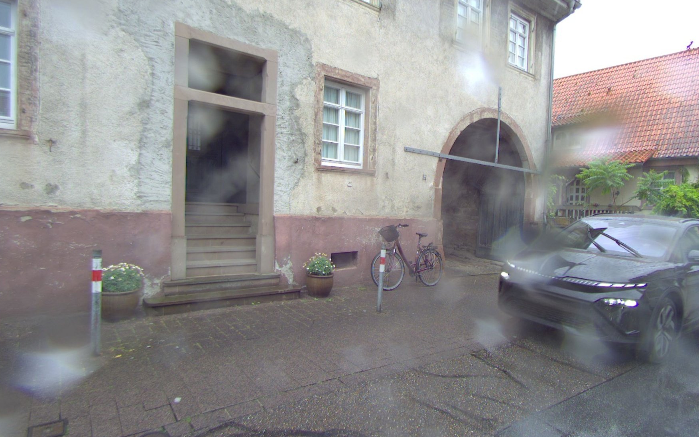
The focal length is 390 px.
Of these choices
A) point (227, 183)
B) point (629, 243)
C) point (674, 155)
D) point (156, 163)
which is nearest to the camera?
point (629, 243)

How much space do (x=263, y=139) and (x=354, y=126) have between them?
196 centimetres

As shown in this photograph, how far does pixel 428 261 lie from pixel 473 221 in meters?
5.05

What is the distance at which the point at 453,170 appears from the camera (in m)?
12.9

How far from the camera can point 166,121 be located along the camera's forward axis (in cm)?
533

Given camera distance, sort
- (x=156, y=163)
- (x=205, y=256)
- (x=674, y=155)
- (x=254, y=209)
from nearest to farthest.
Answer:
(x=156, y=163) < (x=205, y=256) < (x=254, y=209) < (x=674, y=155)

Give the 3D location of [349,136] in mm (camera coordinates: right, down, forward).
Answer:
(-4, -1482, 7413)

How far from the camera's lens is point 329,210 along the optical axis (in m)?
6.85

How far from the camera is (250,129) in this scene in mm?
7637

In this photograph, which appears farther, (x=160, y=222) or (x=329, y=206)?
(x=329, y=206)

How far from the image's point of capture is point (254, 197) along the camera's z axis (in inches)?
266

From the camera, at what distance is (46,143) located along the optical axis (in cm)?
461

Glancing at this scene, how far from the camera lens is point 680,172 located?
16382 millimetres

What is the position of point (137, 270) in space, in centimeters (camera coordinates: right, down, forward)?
(-272, 64, 513)

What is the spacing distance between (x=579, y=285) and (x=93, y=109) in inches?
247

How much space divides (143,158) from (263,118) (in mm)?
1815

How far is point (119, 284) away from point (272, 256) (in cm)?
218

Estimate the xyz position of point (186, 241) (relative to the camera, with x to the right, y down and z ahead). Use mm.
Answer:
(-2550, 354, 6235)

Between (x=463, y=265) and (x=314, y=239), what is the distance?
16.7 feet

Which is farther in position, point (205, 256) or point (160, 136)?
point (205, 256)

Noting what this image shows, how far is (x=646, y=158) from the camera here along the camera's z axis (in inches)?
671

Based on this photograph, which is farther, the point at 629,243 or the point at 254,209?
the point at 254,209

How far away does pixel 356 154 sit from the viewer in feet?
24.5
